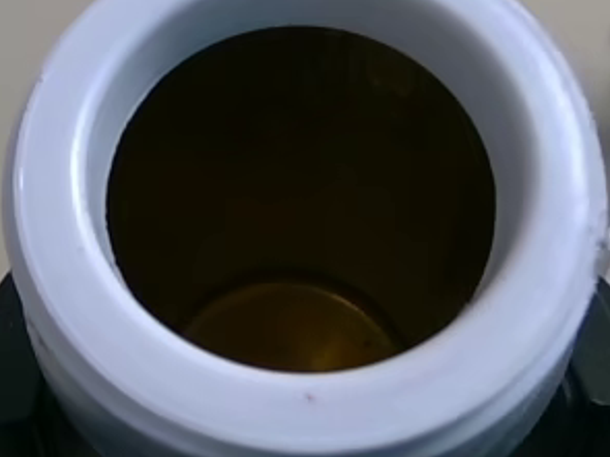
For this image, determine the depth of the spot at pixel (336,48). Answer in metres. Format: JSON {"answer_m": 0.093}
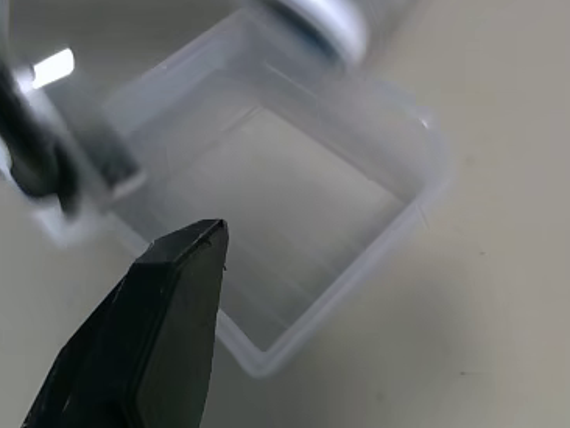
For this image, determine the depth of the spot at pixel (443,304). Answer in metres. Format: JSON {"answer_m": 0.219}
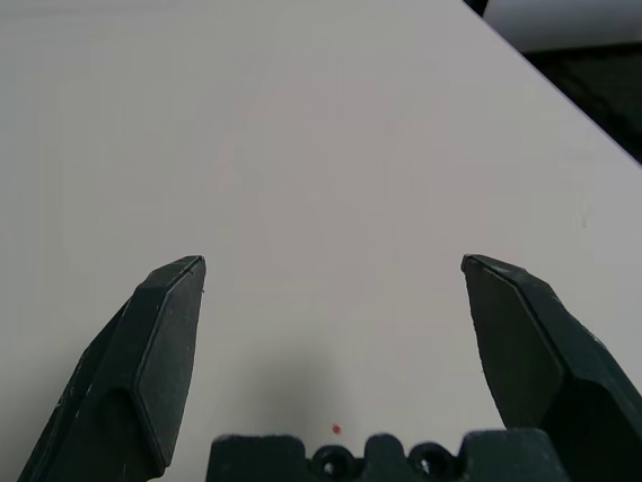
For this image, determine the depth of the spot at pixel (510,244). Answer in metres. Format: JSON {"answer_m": 0.251}
